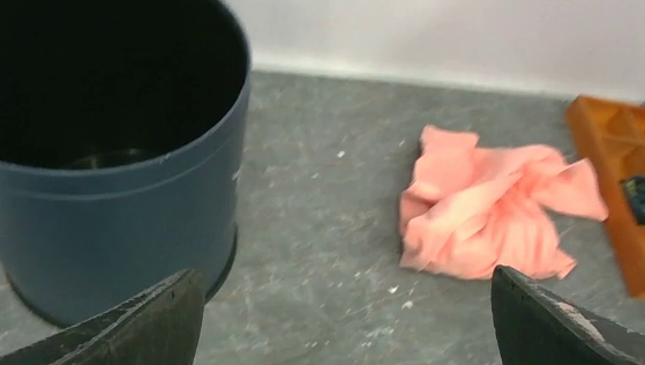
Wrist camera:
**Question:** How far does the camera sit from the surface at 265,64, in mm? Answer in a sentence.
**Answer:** The range from the camera to the surface at 265,64 is 751 mm.

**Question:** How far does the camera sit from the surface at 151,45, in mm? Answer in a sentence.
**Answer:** The range from the camera to the surface at 151,45 is 453 mm.

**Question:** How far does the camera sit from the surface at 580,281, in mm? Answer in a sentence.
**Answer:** The range from the camera to the surface at 580,281 is 642 mm.

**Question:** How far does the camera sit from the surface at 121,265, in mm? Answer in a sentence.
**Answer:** The range from the camera to the surface at 121,265 is 382 mm.

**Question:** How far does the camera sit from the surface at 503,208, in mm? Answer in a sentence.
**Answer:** The range from the camera to the surface at 503,208 is 628 mm.

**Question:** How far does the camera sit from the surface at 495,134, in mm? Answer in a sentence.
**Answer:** The range from the camera to the surface at 495,134 is 773 mm.

